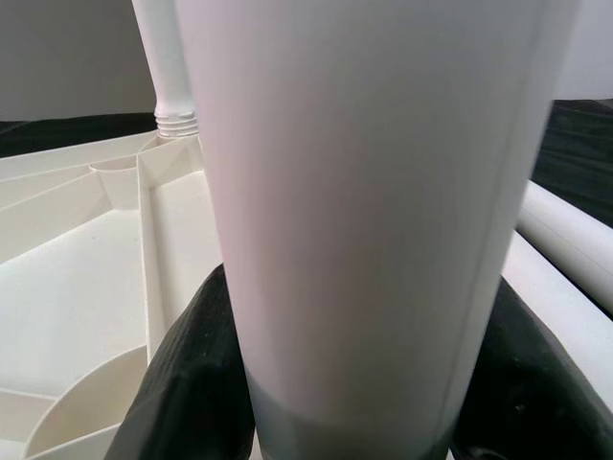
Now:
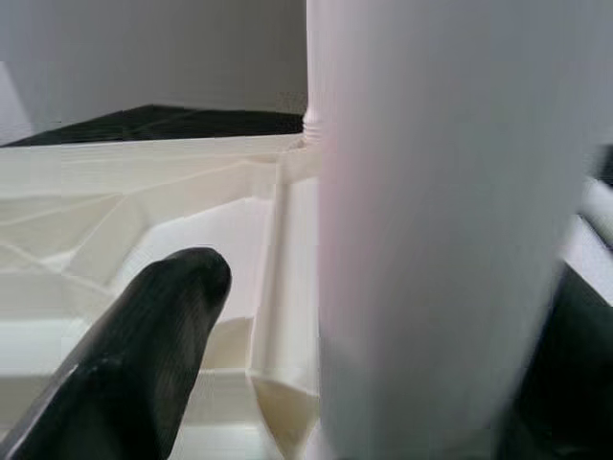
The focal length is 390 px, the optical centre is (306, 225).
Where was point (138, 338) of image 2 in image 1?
on the gripper
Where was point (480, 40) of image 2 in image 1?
out of view
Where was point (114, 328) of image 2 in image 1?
on the gripper
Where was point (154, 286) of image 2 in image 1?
on the gripper
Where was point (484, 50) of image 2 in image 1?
out of view
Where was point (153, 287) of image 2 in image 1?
on the gripper
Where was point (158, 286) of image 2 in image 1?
on the gripper
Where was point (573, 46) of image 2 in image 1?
out of view
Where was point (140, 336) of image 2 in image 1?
on the gripper
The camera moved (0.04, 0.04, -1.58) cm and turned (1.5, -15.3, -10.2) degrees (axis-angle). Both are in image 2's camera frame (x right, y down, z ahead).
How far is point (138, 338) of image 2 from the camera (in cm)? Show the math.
In image 1: it moves with the camera, so can't triangulate
Depth ≈ 6.1 cm
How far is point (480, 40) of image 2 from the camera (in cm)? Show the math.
In image 1: out of view, so can't triangulate
Depth ≈ 5.1 cm
